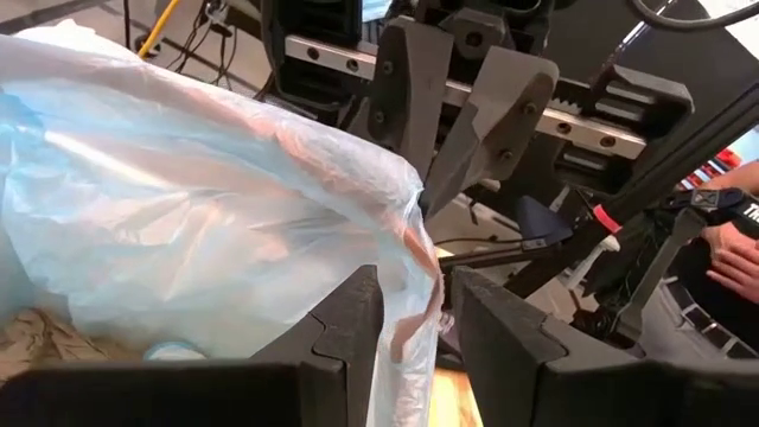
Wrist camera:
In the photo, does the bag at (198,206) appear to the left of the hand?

Yes

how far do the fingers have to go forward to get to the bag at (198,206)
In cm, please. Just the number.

9.9

